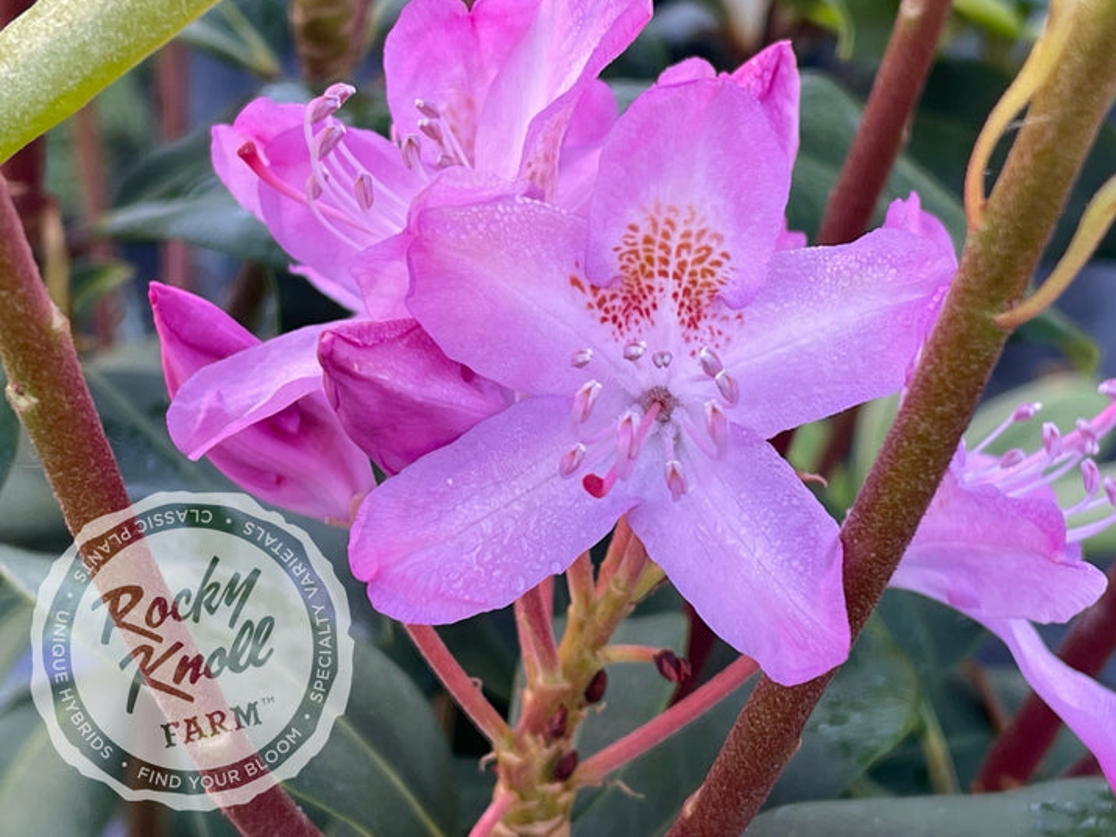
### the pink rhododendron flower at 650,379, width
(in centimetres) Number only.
6.1

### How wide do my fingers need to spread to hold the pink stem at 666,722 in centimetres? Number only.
0.2

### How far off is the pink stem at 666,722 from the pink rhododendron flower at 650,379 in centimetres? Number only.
3.6

